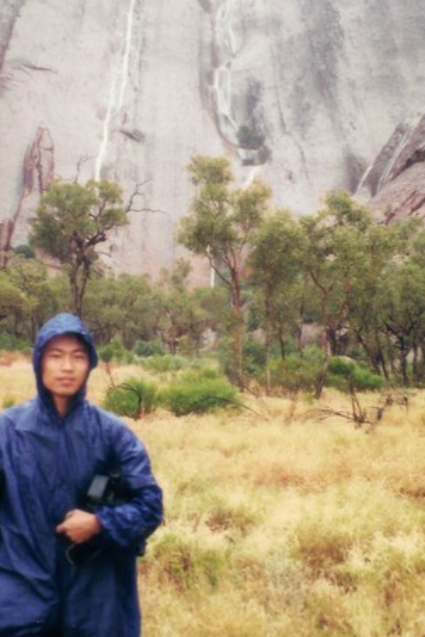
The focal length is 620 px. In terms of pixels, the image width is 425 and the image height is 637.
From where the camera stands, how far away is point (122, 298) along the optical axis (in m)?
44.3

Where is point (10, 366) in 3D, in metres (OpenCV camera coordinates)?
(-6.71, 1.60, 20.01)

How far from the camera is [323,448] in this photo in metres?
8.36

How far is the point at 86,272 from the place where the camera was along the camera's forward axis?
2752 centimetres

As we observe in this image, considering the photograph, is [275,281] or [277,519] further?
[275,281]

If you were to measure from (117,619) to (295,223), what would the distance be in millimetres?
17846

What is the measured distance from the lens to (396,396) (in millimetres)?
14350

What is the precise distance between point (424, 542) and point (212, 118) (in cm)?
6832

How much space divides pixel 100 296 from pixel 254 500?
37112mm

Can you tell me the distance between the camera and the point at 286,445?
8569mm

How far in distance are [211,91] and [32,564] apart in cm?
7365

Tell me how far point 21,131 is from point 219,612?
5994 cm

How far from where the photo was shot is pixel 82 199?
95.5 feet

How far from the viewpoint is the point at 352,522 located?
5.12m

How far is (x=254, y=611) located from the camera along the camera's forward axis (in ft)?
12.0

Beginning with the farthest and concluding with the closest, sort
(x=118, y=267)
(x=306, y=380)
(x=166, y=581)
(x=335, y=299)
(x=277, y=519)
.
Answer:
(x=118, y=267) → (x=335, y=299) → (x=306, y=380) → (x=277, y=519) → (x=166, y=581)

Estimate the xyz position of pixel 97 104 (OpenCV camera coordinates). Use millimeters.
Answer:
(-11925, -22116, 62546)

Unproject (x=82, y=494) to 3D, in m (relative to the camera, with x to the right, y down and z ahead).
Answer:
(-0.51, 0.68, 2.35)

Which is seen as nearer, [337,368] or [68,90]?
[337,368]

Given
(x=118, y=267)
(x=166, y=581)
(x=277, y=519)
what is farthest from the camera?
(x=118, y=267)

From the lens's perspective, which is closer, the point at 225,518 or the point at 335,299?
the point at 225,518

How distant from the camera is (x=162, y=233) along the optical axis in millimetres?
59513

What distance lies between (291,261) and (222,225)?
2.42m
